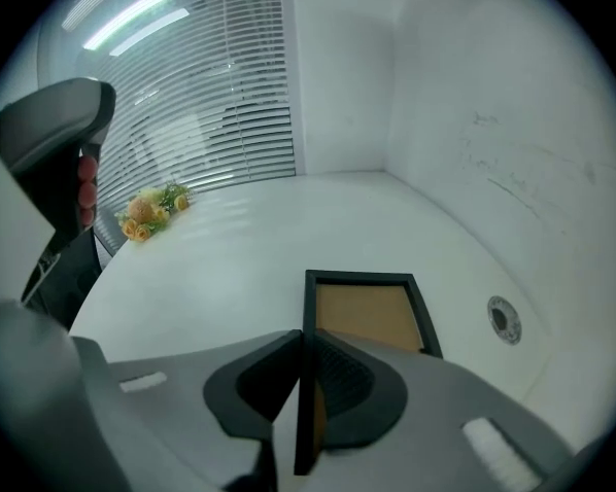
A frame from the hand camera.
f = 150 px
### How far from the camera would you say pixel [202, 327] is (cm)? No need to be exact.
Approximately 13 cm.

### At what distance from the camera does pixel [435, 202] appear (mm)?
Approximately 311 mm.

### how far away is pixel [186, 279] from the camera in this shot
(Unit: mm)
Approximately 179 mm.

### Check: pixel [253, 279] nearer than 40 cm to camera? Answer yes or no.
Yes.

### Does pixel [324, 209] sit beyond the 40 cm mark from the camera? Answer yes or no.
No.

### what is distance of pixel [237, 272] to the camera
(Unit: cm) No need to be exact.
Approximately 18 cm.

